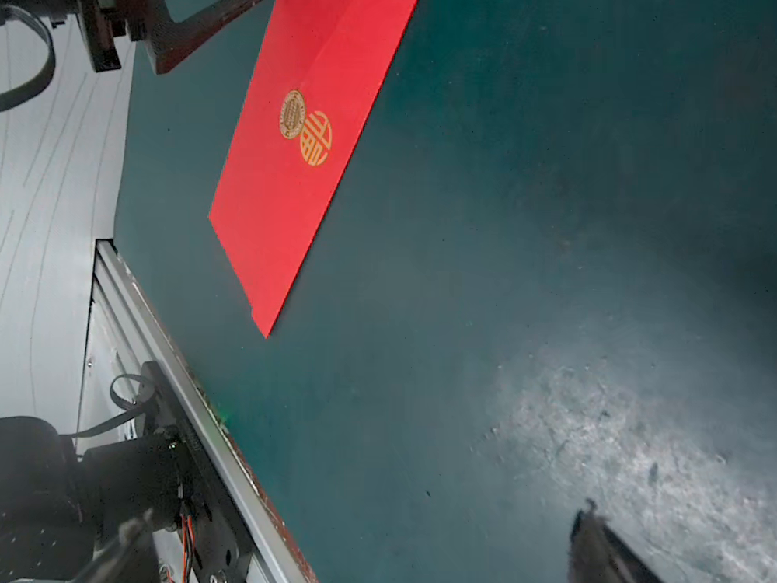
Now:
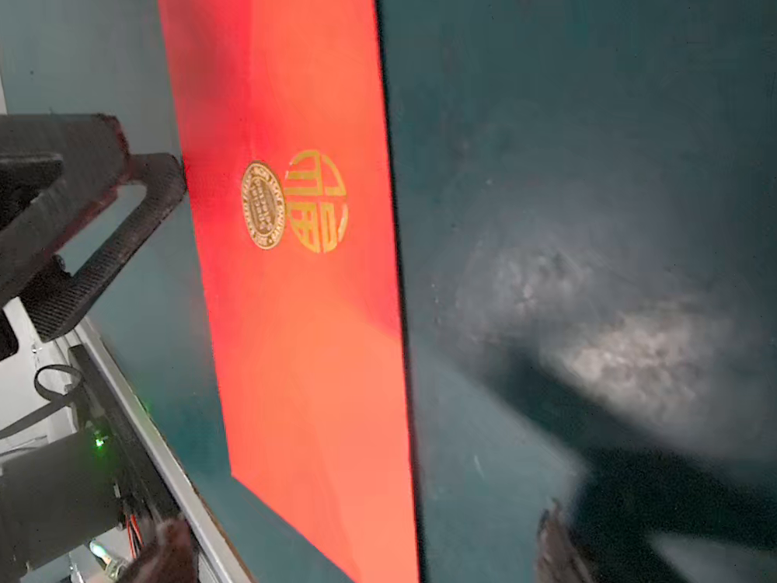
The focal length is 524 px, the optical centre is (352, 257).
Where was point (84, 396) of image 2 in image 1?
[154, 408]
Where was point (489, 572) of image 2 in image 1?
[546, 539]
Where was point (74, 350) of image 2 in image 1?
[148, 365]
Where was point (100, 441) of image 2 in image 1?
[172, 445]
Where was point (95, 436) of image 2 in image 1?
[166, 439]
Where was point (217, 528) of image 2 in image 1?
[280, 527]
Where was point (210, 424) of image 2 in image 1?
[298, 432]
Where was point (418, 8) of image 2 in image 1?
[545, 158]
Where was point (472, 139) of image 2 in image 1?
[572, 240]
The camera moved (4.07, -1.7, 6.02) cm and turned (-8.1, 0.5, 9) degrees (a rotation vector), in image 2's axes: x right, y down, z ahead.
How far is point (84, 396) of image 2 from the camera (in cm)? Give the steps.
Match in image 1: (154, 408)
Lens distortion: small, but non-square pixels can throw off triangulation
Estimated depth ≈ 36.1 cm
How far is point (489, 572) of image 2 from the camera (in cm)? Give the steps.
Match in image 1: (546, 539)
Lens distortion: small, but non-square pixels can throw off triangulation
Estimated depth ≈ 11.9 cm
